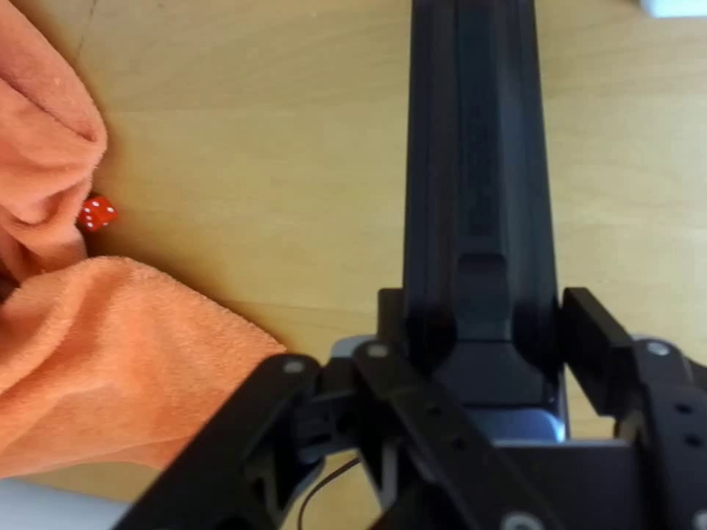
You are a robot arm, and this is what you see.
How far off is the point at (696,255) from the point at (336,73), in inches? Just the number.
7.9
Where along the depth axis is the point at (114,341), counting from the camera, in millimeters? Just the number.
330
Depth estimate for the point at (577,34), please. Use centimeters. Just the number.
23.4
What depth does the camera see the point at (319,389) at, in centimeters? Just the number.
11.7
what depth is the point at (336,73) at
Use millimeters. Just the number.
278
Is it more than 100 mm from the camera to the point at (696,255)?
yep
